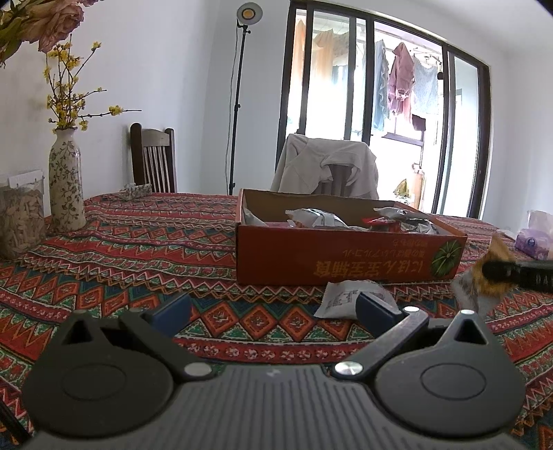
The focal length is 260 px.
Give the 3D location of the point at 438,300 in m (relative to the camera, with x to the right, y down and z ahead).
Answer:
(0.204, 0.087, 0.267)

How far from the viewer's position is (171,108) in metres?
1.133

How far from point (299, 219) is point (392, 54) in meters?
3.247

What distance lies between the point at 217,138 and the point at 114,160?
1251mm

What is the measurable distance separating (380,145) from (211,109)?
265.7 cm

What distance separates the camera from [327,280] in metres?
0.292

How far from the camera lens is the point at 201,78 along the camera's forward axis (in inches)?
60.72

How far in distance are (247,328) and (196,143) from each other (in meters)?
1.726

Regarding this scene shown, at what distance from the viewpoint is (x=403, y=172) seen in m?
3.684

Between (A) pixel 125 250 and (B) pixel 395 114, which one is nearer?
(A) pixel 125 250

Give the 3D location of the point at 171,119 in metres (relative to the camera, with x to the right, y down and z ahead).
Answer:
(-0.526, -0.561, 1.153)

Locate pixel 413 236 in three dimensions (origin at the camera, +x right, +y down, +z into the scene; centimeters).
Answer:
(17.0, 0.7, 28.4)

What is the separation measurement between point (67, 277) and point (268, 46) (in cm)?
213.5

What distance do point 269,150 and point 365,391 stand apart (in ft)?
6.671

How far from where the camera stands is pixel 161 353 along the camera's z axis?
0.063 meters

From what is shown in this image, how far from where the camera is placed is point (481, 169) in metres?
2.135

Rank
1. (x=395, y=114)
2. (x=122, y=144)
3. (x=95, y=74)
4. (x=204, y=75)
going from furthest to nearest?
(x=395, y=114), (x=204, y=75), (x=122, y=144), (x=95, y=74)

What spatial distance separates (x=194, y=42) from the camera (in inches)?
47.62

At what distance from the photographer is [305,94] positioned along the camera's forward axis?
1893 millimetres

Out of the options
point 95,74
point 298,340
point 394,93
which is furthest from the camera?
point 394,93

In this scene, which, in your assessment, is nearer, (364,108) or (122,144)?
(122,144)

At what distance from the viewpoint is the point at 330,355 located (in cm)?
18.7

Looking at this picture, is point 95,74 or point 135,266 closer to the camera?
point 135,266
